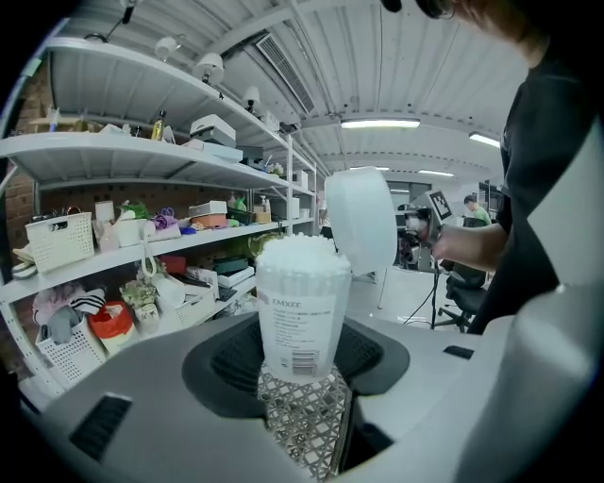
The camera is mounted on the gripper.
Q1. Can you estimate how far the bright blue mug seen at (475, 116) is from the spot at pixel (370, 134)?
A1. I don't see the bright blue mug anywhere in the frame.

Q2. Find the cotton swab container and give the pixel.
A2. (299, 303)

